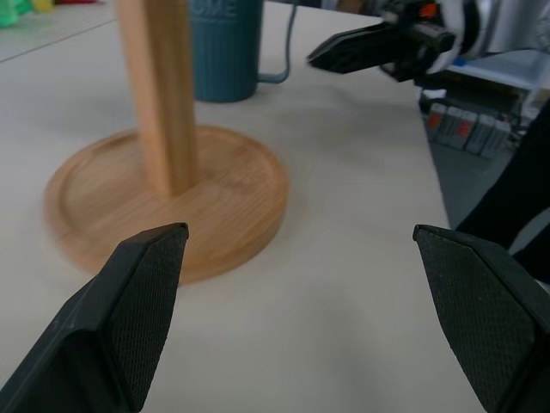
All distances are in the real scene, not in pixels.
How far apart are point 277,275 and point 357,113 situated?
0.191m

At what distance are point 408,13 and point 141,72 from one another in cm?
22.2

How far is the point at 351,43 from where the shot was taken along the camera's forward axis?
0.899 ft

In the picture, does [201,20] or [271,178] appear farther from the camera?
[201,20]

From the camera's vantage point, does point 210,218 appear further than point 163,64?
Yes

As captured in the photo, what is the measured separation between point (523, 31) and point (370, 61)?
124mm

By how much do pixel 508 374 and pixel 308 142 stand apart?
0.215 meters

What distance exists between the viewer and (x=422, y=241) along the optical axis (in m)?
0.099

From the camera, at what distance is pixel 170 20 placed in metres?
0.133

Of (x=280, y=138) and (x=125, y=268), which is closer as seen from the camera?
(x=125, y=268)

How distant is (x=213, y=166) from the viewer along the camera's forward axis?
0.210 meters

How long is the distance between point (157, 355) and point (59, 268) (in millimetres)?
108

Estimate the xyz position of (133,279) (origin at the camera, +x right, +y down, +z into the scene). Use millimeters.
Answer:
(-28, 14, 66)

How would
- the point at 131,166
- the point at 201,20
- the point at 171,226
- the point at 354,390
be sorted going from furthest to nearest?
the point at 201,20 → the point at 131,166 → the point at 354,390 → the point at 171,226

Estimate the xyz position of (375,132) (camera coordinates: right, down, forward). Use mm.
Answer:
(82, -63, 278)

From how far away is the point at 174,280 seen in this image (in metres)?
0.091

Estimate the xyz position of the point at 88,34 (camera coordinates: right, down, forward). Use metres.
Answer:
(-0.228, -0.211, 0.407)

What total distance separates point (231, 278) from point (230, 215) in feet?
0.113

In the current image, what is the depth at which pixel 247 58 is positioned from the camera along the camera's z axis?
0.914ft

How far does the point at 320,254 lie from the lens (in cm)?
17.8

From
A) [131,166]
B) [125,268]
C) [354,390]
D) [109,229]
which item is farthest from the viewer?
[131,166]

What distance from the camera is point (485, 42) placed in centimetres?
28.1

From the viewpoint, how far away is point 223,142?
0.231 m
